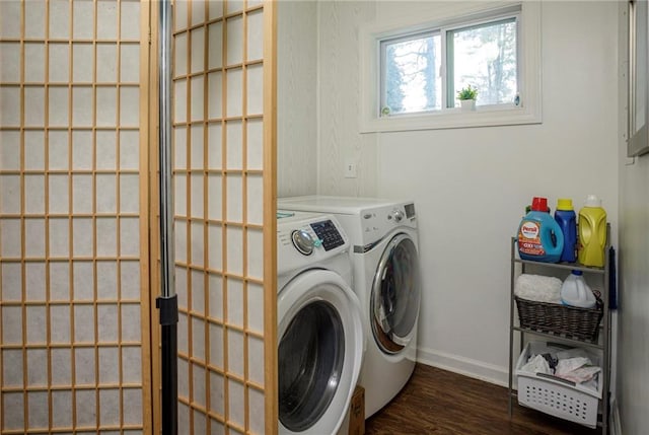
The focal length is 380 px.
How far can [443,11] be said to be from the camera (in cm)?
224

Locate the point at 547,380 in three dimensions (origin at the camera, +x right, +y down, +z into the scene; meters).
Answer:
(1.01, 0.74, 1.73)

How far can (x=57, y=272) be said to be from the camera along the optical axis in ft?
3.79

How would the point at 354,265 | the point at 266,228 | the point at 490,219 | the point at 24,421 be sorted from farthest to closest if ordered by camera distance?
the point at 490,219
the point at 354,265
the point at 24,421
the point at 266,228

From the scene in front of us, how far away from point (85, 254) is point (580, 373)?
202cm

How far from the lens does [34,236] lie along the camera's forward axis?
1144 mm

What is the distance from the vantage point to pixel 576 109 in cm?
191

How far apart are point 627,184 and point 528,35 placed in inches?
38.2

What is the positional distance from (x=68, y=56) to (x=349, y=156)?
1.79 m

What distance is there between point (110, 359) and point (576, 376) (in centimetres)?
187

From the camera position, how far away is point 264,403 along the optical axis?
1.03m

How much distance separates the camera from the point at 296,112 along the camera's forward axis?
8.54ft

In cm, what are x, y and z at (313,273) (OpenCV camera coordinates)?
(-4, 19, 130)

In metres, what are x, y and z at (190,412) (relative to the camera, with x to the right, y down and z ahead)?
(-0.42, 0.60, 1.18)

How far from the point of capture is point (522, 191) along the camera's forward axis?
81.6 inches

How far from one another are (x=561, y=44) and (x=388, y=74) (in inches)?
40.4

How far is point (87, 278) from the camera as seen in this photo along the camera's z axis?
1.17 meters

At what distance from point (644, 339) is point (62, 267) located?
1651mm

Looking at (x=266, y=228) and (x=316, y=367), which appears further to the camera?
(x=316, y=367)

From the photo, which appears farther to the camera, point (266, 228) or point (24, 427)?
point (24, 427)

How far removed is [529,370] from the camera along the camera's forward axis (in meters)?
1.80

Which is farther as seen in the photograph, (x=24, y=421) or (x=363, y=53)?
(x=363, y=53)

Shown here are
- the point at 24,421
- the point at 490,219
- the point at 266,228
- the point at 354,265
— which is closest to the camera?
the point at 266,228
